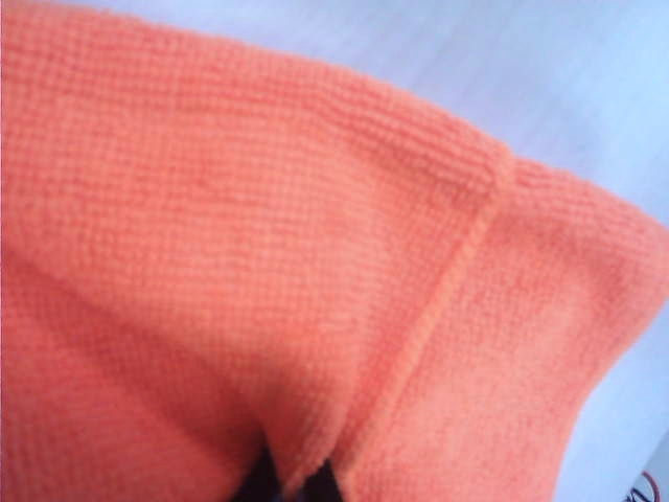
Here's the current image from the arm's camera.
Operator: Compute the depth of the rag at (260, 261) in camera coordinates.
Robot: 84 millimetres
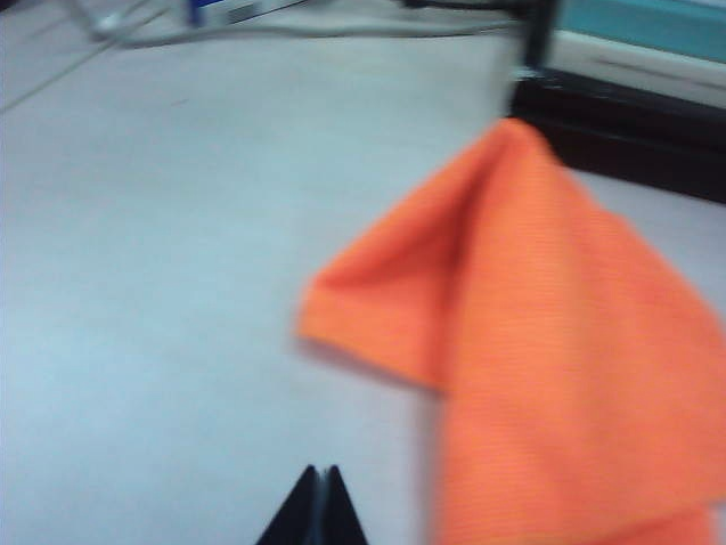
Operator: Compute the depth of the spot at pixel (419, 528) in camera coordinates.
Robot: 187 millimetres
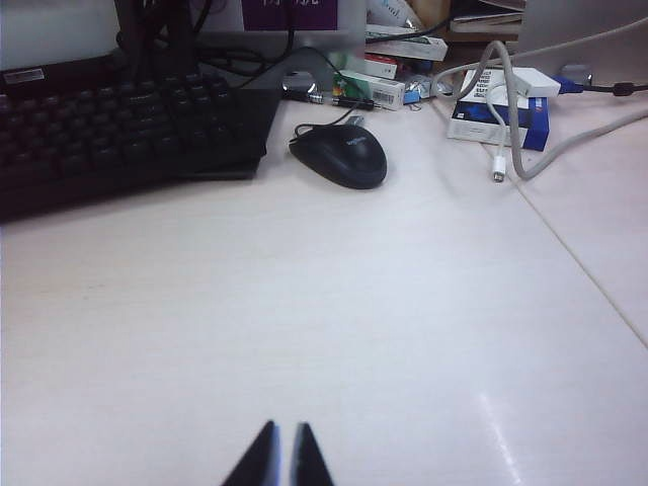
Operator: Compute the depth of the keyboard at (120, 127) in camera coordinates.
Robot: 404 millimetres
